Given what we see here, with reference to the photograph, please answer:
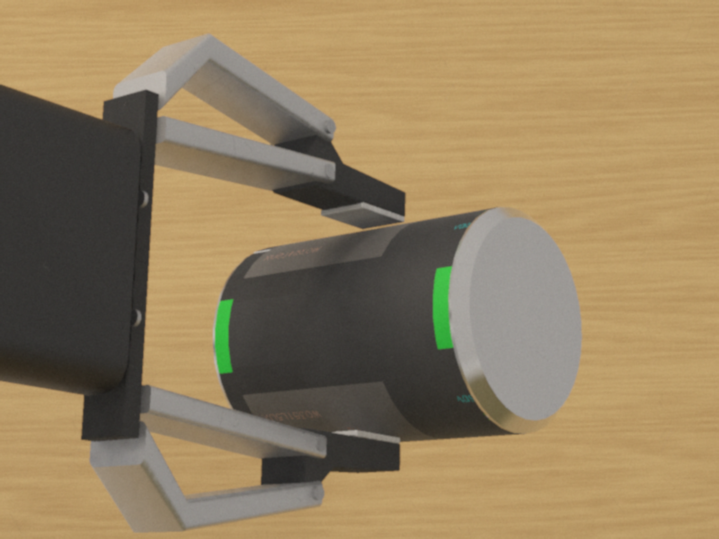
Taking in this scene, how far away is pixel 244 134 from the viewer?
5.506ft

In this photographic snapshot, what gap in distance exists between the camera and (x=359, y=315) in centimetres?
49.9

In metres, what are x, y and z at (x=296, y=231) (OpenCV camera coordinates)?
(-0.067, -0.040, 1.638)

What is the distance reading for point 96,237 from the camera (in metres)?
0.419

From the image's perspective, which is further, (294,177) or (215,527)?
(215,527)

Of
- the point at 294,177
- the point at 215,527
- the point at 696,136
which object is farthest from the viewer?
the point at 696,136

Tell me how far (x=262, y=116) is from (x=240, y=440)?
105 millimetres

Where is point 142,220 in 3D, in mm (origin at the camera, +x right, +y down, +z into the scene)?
(-61, -14, 438)

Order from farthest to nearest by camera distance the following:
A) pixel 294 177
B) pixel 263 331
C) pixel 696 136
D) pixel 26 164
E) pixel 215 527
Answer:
pixel 696 136 → pixel 215 527 → pixel 263 331 → pixel 294 177 → pixel 26 164

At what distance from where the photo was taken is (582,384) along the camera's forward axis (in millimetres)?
1579

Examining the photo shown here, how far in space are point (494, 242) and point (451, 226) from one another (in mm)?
15

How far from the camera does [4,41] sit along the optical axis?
171.8cm

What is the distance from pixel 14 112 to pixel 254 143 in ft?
0.301

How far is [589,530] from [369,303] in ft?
3.542

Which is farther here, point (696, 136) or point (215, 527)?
point (696, 136)

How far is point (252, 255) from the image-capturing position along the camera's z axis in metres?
0.557

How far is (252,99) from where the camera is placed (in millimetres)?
485

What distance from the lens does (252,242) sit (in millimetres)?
1634

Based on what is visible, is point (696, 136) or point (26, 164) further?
point (696, 136)

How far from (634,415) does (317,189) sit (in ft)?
3.660

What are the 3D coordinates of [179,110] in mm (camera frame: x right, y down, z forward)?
(-196, -173, 1689)

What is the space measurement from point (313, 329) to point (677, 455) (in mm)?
1105

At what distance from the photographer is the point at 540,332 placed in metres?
0.507
